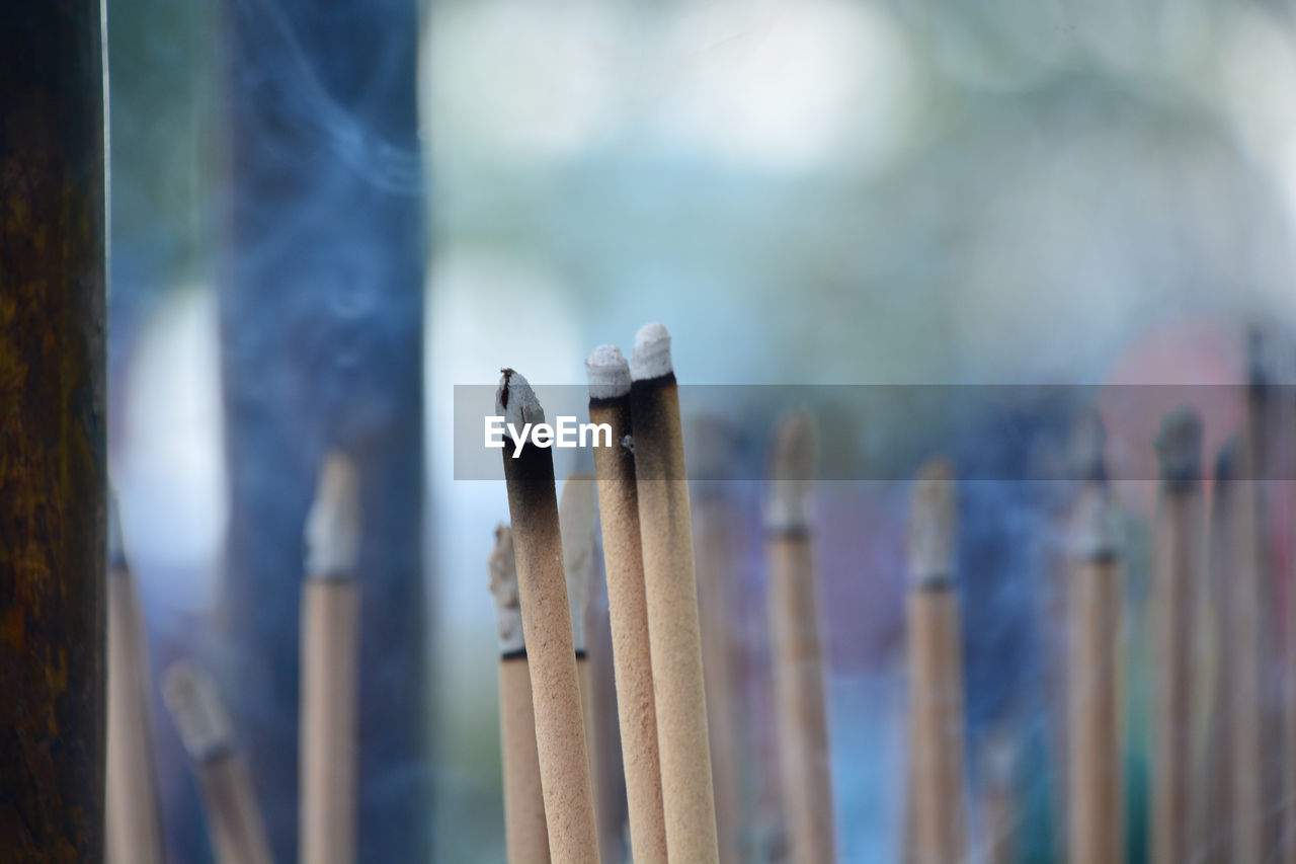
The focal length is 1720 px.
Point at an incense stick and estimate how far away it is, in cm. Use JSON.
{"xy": [550, 634], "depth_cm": 15.4}
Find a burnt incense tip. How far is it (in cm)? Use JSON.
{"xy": [578, 549], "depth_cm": 21.0}
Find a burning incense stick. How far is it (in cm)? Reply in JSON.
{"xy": [672, 601], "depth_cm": 15.4}
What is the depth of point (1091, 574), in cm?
29.7
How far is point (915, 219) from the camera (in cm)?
29.7
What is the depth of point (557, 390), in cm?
29.1
